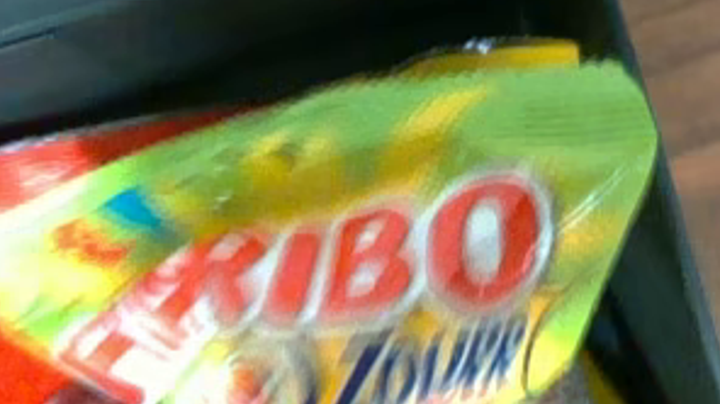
* **deeper of the spot at pixel column 285, row 193 and the spot at pixel column 665, row 397:** the spot at pixel column 665, row 397
* **the spot at pixel column 375, row 298 distance from viewpoint:** 15 cm
* **depth of the spot at pixel column 492, row 337:** 15 cm
